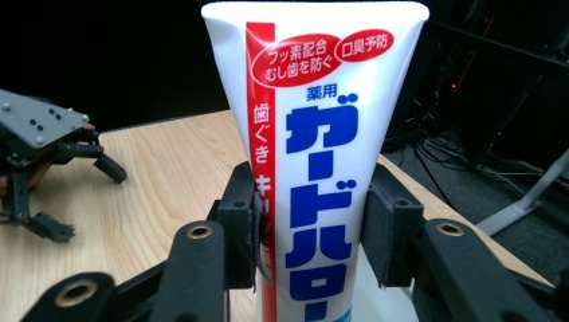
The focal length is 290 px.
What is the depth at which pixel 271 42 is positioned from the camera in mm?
64

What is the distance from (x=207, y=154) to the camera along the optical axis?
1.477ft

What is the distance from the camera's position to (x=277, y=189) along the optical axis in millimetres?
79

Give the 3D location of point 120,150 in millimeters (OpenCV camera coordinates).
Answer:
(-244, -15, 432)

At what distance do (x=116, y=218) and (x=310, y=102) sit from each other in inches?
13.65

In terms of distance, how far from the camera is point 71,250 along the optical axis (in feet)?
0.99

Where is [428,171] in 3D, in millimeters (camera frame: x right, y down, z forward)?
(822, 59, 1652)

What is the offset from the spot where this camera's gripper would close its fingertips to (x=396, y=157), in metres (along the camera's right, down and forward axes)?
(0.652, -0.025, 1.600)

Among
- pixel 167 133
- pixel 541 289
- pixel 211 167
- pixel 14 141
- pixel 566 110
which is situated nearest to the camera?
pixel 541 289

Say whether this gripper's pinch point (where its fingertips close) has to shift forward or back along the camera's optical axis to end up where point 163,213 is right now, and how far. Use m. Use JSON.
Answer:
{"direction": "forward", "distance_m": 0.240}

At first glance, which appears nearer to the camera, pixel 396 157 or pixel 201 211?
pixel 201 211

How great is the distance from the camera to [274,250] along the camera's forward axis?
3.43 inches

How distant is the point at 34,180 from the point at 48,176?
0.08 m

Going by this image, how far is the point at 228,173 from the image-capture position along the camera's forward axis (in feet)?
1.39

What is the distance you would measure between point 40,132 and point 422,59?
1.46 meters

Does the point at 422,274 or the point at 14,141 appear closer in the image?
the point at 422,274

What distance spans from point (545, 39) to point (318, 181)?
1588 mm

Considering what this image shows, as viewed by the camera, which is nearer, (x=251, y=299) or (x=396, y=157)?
(x=251, y=299)

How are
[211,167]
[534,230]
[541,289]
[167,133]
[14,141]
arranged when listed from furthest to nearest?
1. [534,230]
2. [167,133]
3. [211,167]
4. [14,141]
5. [541,289]

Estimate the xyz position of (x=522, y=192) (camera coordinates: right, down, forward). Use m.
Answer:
(1.321, 0.176, 1.601)

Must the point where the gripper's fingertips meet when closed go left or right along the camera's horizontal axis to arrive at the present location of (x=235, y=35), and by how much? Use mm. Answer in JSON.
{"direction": "left", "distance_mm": 20}

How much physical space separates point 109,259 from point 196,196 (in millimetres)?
119

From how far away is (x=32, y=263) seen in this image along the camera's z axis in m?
0.28

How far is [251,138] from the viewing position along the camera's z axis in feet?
0.24

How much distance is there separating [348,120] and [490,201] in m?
1.82

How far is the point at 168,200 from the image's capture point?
1.213 feet

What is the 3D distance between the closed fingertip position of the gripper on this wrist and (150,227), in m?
0.28
